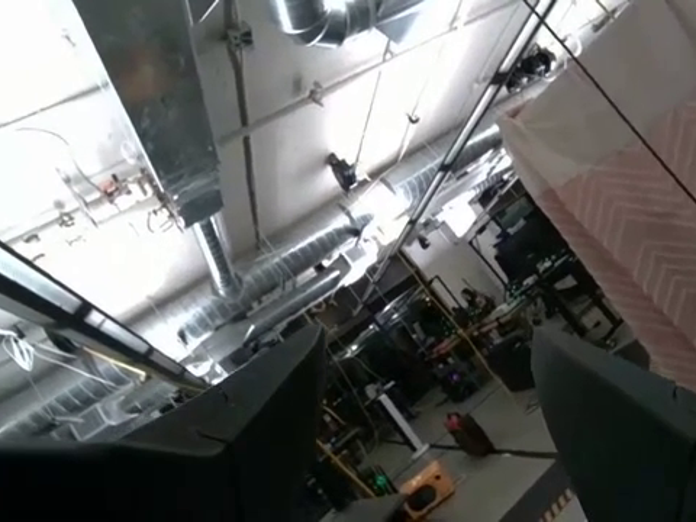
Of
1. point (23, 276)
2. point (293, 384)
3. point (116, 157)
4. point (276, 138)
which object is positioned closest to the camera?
point (293, 384)

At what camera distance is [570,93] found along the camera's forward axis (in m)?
1.61

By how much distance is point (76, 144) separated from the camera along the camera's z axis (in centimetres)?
268.3

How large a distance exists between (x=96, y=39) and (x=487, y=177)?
16.741 feet

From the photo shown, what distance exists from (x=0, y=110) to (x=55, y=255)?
97.2 centimetres

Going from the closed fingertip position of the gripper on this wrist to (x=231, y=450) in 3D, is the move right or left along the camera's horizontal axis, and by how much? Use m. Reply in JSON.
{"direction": "left", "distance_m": 0.035}

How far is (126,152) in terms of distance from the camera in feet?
9.62

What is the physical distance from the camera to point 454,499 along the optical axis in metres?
3.81

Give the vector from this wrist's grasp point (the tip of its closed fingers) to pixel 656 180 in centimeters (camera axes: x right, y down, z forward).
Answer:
(102.3, -29.3, 140.7)

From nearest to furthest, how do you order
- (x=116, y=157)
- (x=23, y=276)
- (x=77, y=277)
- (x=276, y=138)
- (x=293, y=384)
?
(x=293, y=384) → (x=23, y=276) → (x=116, y=157) → (x=77, y=277) → (x=276, y=138)

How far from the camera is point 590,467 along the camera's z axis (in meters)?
0.08

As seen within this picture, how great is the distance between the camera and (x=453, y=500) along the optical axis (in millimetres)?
3804

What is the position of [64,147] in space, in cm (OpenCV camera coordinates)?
(-149.5, -60.4, 264.7)

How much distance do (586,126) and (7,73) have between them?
2.42 metres

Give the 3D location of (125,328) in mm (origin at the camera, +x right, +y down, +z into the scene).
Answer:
(-1364, 417, 3045)

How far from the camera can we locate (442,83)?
4590 mm

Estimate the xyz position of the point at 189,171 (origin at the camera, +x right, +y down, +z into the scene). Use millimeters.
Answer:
(-911, -516, 2836)

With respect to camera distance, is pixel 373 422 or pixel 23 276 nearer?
pixel 23 276

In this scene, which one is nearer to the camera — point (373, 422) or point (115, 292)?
point (115, 292)

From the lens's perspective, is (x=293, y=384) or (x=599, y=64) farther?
(x=599, y=64)

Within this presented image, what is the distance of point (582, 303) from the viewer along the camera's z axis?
17.039 ft

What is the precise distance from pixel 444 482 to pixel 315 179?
3003mm

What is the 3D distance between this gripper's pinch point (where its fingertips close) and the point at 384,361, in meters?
6.29

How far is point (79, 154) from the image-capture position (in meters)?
2.74

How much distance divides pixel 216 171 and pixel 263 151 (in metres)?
0.92

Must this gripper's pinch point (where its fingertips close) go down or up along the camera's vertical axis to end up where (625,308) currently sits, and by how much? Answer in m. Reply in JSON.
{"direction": "down", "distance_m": 0.165}

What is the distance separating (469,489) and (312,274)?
9.863 feet
